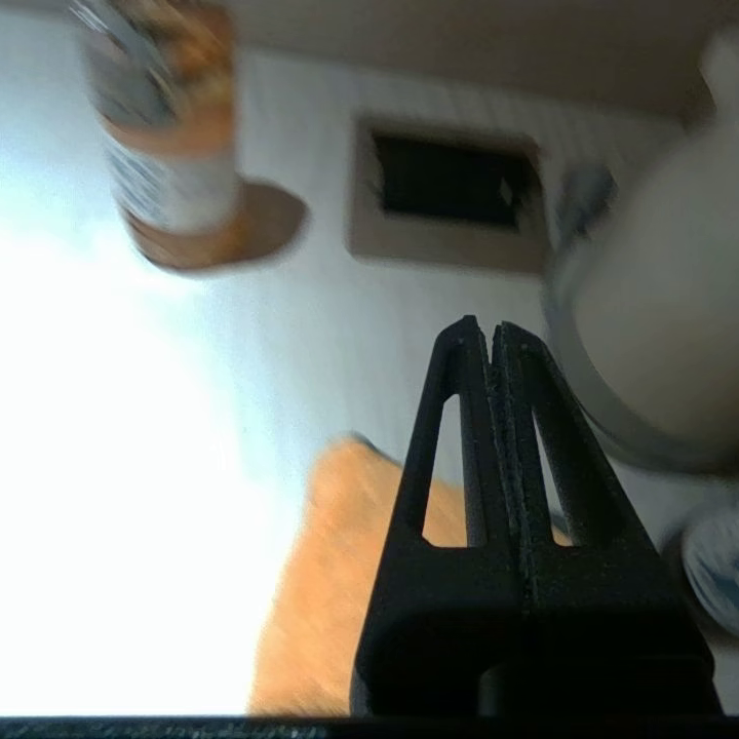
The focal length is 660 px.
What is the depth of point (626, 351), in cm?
33.4
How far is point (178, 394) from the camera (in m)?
0.358
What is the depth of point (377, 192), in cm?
45.9
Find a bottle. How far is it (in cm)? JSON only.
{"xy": [158, 42], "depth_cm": 26.6}
